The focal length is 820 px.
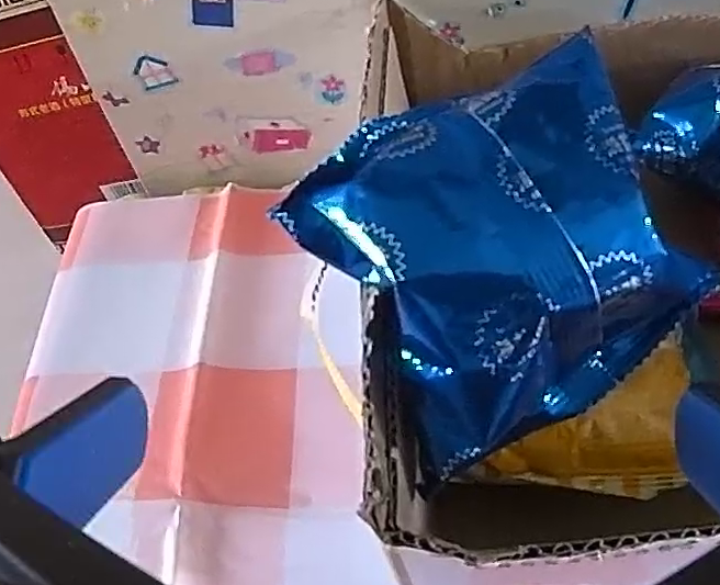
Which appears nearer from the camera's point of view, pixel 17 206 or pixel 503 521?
pixel 503 521

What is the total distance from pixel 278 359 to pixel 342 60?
0.12m

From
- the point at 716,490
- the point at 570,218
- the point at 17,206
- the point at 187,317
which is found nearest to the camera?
the point at 716,490

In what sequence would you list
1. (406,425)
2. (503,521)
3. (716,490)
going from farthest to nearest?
1. (503,521)
2. (406,425)
3. (716,490)

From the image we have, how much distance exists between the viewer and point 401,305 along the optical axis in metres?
0.17

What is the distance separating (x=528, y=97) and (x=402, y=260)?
0.162ft

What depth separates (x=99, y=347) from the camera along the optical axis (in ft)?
1.04

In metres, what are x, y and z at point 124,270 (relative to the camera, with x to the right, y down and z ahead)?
(-0.100, -0.008, 0.340)

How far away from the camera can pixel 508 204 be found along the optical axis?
6.45 inches

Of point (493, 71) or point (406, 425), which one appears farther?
point (493, 71)

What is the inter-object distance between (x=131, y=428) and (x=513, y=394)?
0.267 ft

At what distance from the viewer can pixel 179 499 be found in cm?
26.5

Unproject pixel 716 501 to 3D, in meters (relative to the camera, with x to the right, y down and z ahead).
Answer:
(0.055, 0.034, 0.116)

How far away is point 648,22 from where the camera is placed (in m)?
0.28

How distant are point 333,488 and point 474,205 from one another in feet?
0.44

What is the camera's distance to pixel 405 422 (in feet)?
0.61

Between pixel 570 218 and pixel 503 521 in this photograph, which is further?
pixel 503 521

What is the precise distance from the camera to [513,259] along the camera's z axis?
0.527 ft

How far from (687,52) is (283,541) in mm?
231

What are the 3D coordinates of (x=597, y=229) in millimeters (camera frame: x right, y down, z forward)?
(48, -12, 161)

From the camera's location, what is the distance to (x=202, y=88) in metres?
0.32

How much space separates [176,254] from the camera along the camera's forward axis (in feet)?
1.12

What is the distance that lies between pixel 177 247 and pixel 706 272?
0.23 metres
